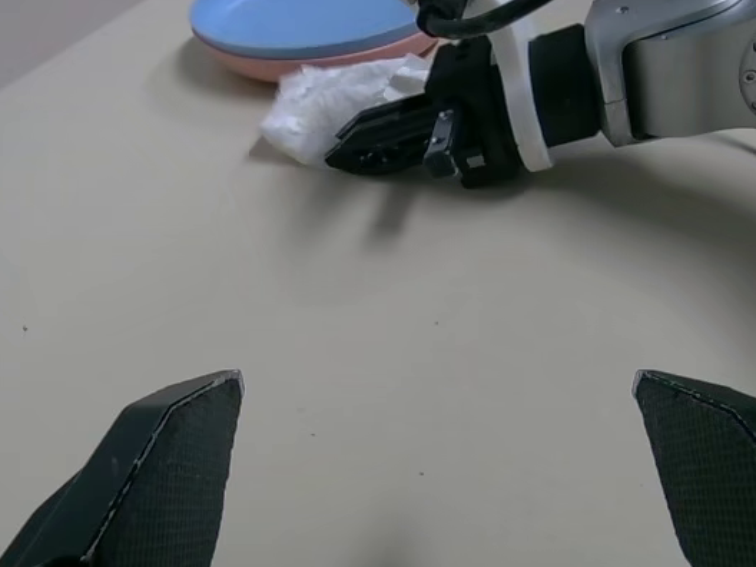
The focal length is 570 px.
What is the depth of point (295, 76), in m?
0.332
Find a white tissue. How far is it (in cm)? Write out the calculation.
Pixel: (318, 99)
Opposite edges: (274, 145), (384, 60)
Size in pixels = √((384 - 274)² + (145 - 60)²) = 139 px
Real size ≈ 7.8 cm
Depth = focal length · real size / size in pixels = 570 · 7.8 / 139 = 32.0 cm
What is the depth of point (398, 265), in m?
0.257
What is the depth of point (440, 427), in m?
0.199
